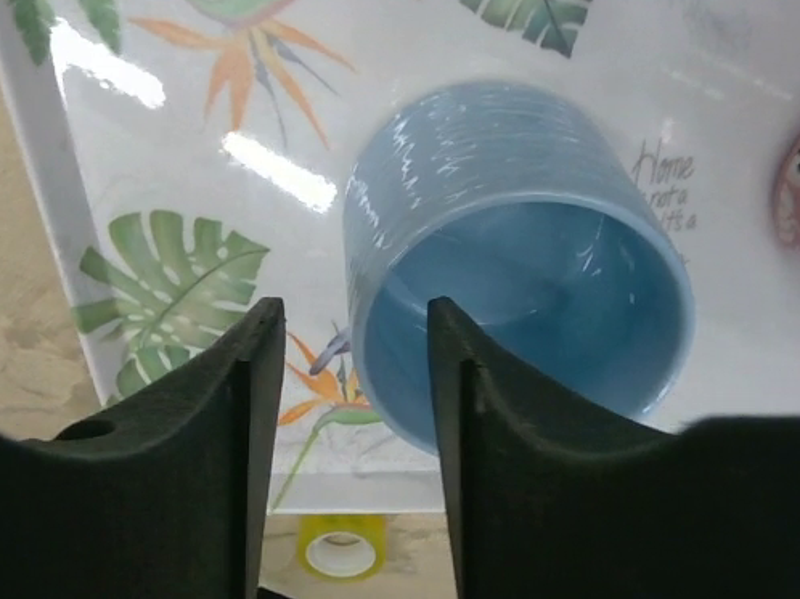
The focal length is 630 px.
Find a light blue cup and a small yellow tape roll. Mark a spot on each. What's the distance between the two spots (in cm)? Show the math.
Light blue cup: at (508, 240), depth ≈ 24.1 cm
Small yellow tape roll: at (341, 546), depth ≈ 34.2 cm
Difference in the image plane ≈ 18.0 cm
Depth difference = 34.2 - 24.1 = 10.1 cm
Total distance = √(difference in the image plane² + depth difference²) = √(18.0² + 10.1²) = 20.6 cm
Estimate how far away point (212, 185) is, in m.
0.243
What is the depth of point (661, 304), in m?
0.176
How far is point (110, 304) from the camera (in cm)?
26.9
